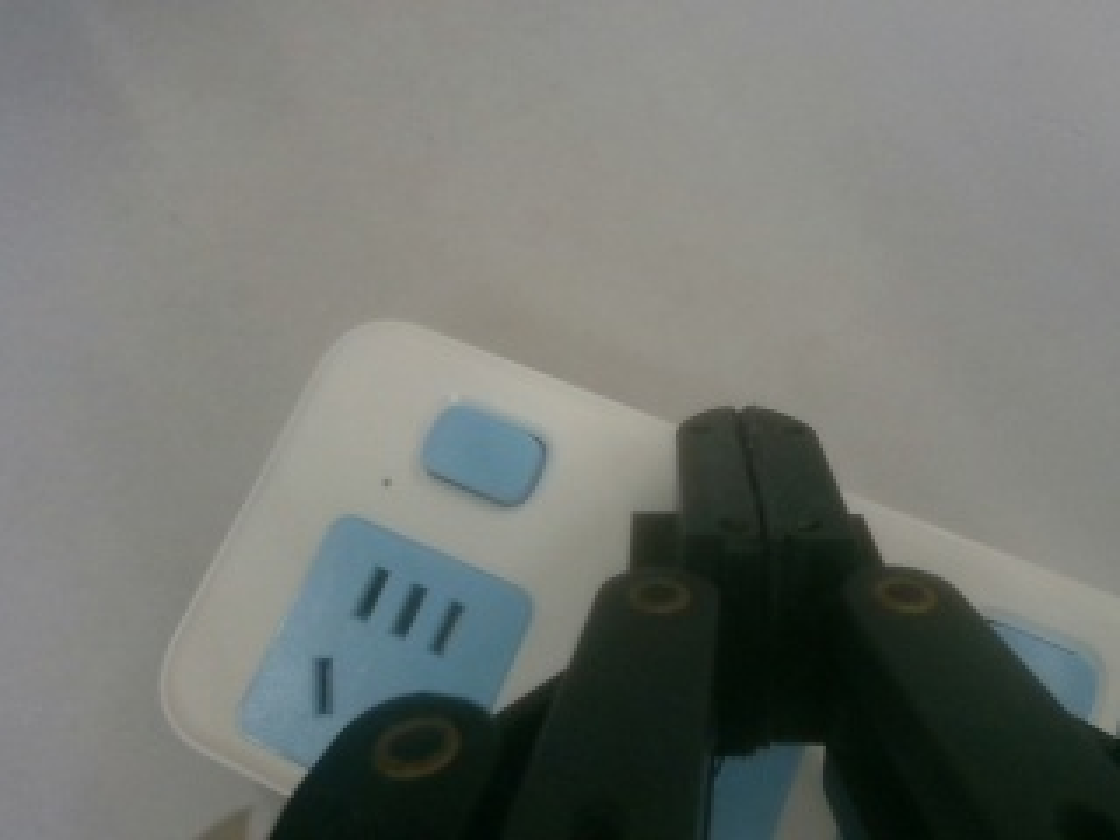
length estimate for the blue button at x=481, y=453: 19 millimetres
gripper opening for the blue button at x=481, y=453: 12 millimetres
